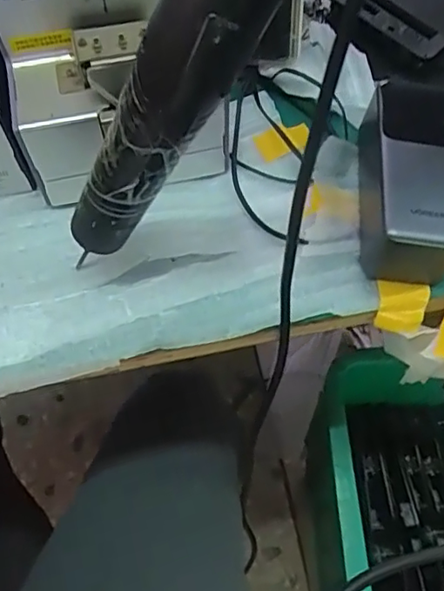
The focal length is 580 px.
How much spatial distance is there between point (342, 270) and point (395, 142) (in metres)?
0.09

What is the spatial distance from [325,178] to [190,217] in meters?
0.10

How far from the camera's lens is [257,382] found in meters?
1.07

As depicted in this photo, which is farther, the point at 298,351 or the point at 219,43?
the point at 298,351

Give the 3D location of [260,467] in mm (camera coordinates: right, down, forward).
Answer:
(69, 303, 1044)

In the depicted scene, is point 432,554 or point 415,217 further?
point 415,217

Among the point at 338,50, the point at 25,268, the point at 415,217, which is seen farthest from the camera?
the point at 25,268

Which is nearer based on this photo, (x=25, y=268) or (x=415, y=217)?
(x=415, y=217)

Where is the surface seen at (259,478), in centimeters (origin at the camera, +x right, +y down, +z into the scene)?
(6.5, 31.1, 101.1)

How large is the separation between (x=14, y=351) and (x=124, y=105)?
0.17m

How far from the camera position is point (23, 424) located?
41.76 inches

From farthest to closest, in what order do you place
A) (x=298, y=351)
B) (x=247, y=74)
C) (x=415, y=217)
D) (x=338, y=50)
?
(x=298, y=351) → (x=247, y=74) → (x=415, y=217) → (x=338, y=50)

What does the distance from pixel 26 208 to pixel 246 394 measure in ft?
2.38

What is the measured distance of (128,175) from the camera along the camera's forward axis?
27.5cm

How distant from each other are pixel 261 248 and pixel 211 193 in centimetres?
5.5

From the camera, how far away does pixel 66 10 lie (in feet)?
1.07

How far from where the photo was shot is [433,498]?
680 mm

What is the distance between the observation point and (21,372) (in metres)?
0.34

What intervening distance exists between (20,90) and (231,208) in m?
0.15

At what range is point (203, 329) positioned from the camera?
35.2 cm

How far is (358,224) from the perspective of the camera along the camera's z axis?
1.259 feet

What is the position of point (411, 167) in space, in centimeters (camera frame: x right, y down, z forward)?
(11.8, -7.9, 35.1)

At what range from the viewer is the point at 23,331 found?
35.8 centimetres
